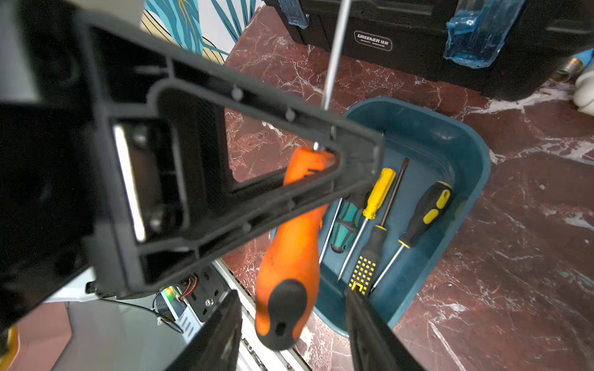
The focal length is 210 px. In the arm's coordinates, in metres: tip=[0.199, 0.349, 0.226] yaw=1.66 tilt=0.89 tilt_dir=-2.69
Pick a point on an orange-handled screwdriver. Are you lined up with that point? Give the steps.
Orange-handled screwdriver: at (287, 282)
Where the gripper would land, going straight down: (293, 301)
Gap right in the image ≈ 0.006 m (measured in the arm's xy plane; from this camera angle, the point appears left of the landing spot)
Gap up in the image ≈ 0.009 m
Image right, in the arm's axes = (cos(yaw), sin(yaw)) = (cos(1.66), sin(1.66)) = (-0.089, 0.996)
Image up, in the arm's axes = (-sin(yaw), cos(yaw)) = (-0.996, -0.089)
Move = gap right × image right + gap up × image up = 0.006 × (-0.089, 0.996) + 0.009 × (-0.996, -0.089) = (-0.009, 0.005) m
New position = tip + move = (0.199, 0.349) + (-0.009, 0.005) = (0.190, 0.354) m
Length of the move = √((-0.009)² + 0.005²) = 0.010 m
Lined up (within 0.02 m)? 0.010 < 0.02, so yes
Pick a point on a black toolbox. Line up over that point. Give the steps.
Black toolbox: at (537, 49)
Where the gripper would land, going straight down: (293, 301)
Gap right in the image ≈ 0.185 m
Gap up in the image ≈ 0.181 m
Image right, in the arm's axes = (cos(yaw), sin(yaw)) = (cos(1.66), sin(1.66)) = (-0.089, 0.996)
Image up, in the arm's axes = (-sin(yaw), cos(yaw)) = (-0.996, -0.089)
Move = gap right × image right + gap up × image up = 0.185 × (-0.089, 0.996) + 0.181 × (-0.996, -0.089) = (-0.197, 0.168) m
New position = tip + move = (0.199, 0.349) + (-0.197, 0.168) = (0.002, 0.517) m
Length of the move = √((-0.197)² + 0.168²) = 0.259 m
Lined up already (within 0.02 m)? 0.259 ≥ 0.02, so no
